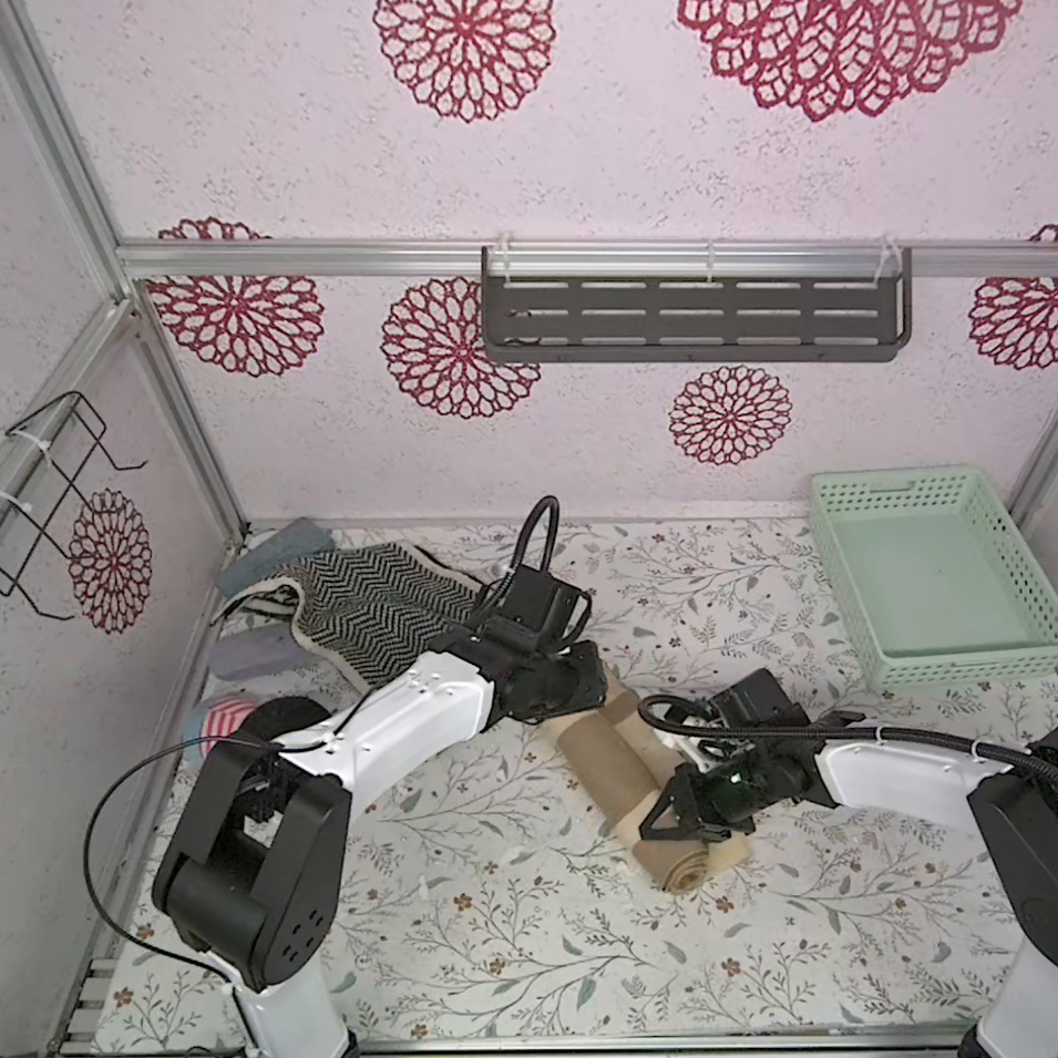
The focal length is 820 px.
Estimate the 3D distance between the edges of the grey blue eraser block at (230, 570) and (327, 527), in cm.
14.6
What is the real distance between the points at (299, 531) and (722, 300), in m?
0.675
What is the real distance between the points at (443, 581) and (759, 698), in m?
0.539
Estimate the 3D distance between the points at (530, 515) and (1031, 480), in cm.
83.4
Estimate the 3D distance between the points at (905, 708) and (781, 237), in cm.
58.9
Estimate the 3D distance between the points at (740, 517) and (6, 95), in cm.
98.7
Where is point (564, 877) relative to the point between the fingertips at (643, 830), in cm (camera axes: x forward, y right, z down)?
1.2, -8.5, 5.5
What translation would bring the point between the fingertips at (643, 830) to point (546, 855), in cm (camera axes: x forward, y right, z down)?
2.7, -10.5, 3.6
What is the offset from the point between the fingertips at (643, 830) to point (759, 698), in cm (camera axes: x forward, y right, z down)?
-12.0, 10.1, -15.6
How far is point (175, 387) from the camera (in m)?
1.062
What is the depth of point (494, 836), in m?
0.933
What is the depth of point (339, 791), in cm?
48.4
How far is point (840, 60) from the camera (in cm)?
80.8
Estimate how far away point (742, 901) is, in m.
0.887
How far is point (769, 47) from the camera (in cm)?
80.0
